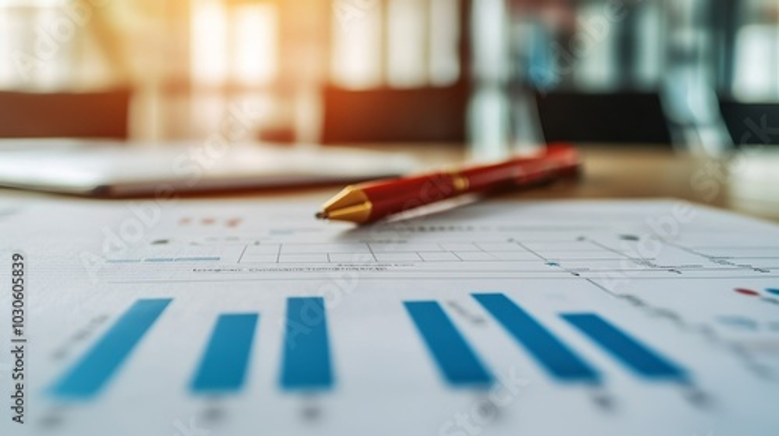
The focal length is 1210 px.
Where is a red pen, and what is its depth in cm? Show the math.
Pixel: (447, 186)
Opposite edges: (317, 214), (578, 158)
Apparent span = √((578 - 317)² + (214 - 158)²) = 267 px
Actual span ≈ 11.5 cm
Distance from the camera = focal length × actual span / apparent span = 1210 × 11.5 / 267 = 52.1 cm
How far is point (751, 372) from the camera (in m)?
0.293
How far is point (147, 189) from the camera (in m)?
0.584
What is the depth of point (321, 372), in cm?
29.1
